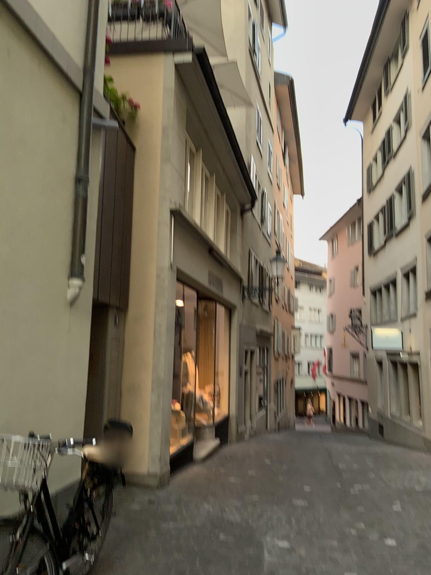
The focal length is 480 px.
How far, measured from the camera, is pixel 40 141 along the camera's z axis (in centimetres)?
341

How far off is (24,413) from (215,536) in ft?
7.55

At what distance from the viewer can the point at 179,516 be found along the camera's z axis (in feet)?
15.8

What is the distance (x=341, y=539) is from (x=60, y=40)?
495 centimetres

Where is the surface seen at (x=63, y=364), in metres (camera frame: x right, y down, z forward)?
(-1.19, 0.60, 3.72)

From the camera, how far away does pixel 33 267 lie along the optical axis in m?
3.31

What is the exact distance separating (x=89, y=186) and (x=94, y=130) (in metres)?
0.48

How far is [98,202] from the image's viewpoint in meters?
4.20

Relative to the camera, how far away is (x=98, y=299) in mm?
4262

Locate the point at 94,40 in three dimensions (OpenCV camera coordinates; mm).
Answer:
(-1040, -2090, 4094)

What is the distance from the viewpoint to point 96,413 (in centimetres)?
428

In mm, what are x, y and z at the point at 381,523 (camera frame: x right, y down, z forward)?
(1665, 2393, 4844)

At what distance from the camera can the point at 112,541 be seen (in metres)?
4.17

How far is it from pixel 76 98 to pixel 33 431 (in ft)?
8.67

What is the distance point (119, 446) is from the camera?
12.9 feet

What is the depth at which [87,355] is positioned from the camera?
416 centimetres
